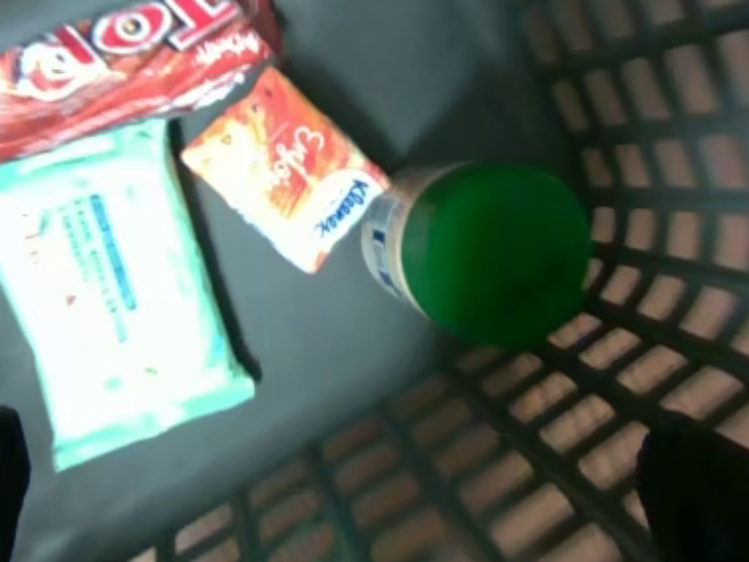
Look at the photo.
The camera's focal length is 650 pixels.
- If the arm swaps the places of the green-lidded bottle seen at (475, 227) and the teal packet seen at (78, 213), which way does the teal packet seen at (78, 213) travel in the image, right or left?
(a) left (b) right
- (b)
- Taking min over x of the image's centre point and the red snack bag seen at (149, 60), which would be picked, the object or the centre?
(a) the centre (b) the object
- (b)
- If a sheet slid horizontally across the camera's lens and covered the green-lidded bottle seen at (475, 227) before the teal packet seen at (78, 213), which side did it come in from, right or left?
(a) left (b) right
- (b)
